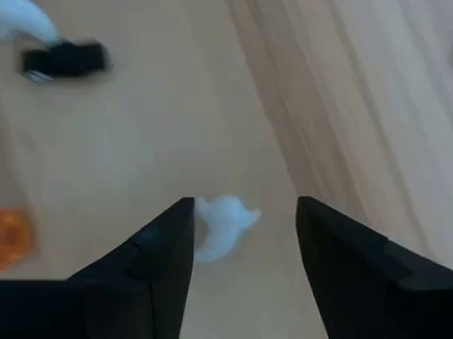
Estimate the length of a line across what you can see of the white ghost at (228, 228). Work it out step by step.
Actual span: about 2.6 cm
Opposite edges: (228, 195), (228, 253)
Span in the image = 253 - 195 = 58 px
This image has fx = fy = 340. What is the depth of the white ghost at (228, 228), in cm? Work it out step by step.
Depth = focal length * actual span / span in the image = 340 * 2.6 / 58 = 15.2 cm
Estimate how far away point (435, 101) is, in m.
0.177
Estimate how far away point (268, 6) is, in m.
0.169
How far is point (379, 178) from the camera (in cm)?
16.7
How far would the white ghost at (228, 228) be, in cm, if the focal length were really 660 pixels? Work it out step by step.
Depth = focal length * actual span / span in the image = 660 * 2.6 / 58 = 29.6 cm
